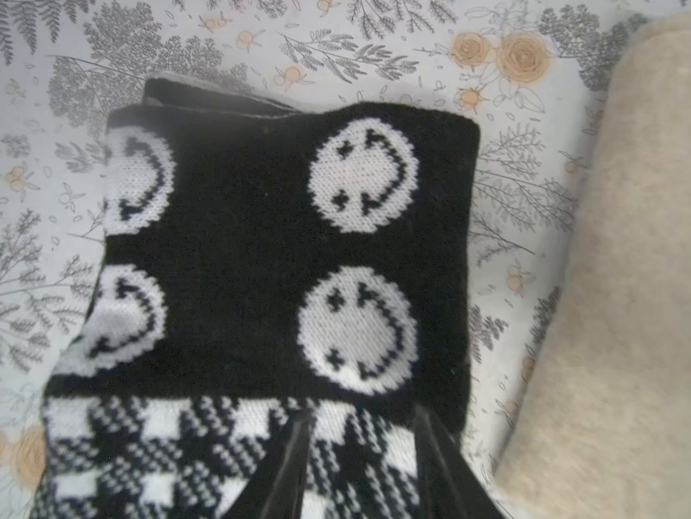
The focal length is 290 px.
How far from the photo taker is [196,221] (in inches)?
6.89

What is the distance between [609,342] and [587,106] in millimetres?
166

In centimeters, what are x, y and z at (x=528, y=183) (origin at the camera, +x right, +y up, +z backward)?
(13.6, 5.3, -20.8)

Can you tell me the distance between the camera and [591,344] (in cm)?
15.7

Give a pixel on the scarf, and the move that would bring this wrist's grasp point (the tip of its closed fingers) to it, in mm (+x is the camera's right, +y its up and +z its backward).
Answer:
[283,251], offset (-41, 55, -72)

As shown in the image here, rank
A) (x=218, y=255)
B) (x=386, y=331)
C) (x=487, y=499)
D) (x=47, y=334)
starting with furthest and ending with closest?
1. (x=47, y=334)
2. (x=218, y=255)
3. (x=386, y=331)
4. (x=487, y=499)

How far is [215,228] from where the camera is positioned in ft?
0.570

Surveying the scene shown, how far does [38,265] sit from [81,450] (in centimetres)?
14.1

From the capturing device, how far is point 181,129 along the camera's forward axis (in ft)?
0.591

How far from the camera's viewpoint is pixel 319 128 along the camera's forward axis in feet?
0.589

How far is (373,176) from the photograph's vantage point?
161 millimetres

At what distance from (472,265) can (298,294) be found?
4.92 inches

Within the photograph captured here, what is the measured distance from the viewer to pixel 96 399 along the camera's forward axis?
148 millimetres

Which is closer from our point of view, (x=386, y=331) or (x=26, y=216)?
(x=386, y=331)

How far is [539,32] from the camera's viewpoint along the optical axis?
0.220 m

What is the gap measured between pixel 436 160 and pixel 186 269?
152mm

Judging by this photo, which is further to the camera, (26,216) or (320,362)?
(26,216)

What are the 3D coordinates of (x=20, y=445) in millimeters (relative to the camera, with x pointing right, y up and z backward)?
(-219, -117, -209)
